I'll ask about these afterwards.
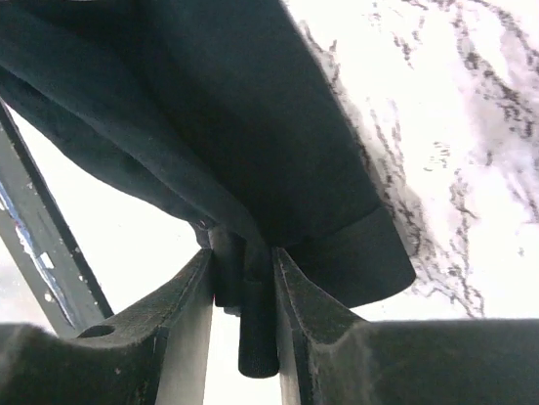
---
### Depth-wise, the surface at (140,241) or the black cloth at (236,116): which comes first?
The black cloth at (236,116).

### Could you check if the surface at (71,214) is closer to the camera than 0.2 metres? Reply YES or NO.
NO.

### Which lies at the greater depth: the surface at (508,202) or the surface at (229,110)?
The surface at (229,110).

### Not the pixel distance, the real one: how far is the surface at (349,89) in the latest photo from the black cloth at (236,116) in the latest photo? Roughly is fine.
0.04 metres.

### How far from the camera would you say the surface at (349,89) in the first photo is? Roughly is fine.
0.14 metres.

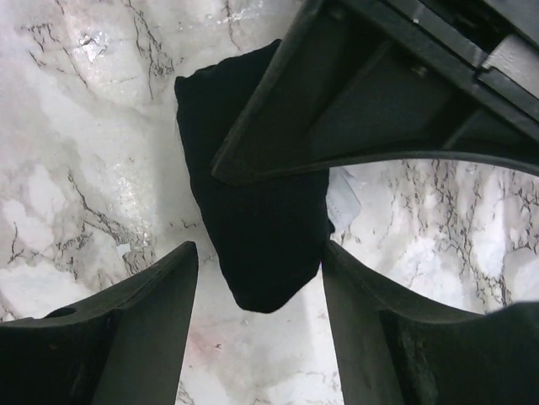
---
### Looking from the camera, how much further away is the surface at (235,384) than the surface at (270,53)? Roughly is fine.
0.06 metres.

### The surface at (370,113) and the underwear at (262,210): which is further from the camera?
The underwear at (262,210).

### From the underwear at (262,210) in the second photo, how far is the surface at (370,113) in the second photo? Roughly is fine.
0.06 metres.

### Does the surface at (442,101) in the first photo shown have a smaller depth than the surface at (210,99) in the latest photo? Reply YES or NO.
YES.

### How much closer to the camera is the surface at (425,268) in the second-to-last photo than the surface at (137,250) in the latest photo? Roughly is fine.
0.02 metres.

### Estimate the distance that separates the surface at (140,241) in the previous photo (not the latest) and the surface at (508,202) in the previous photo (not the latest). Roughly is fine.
0.21 metres.

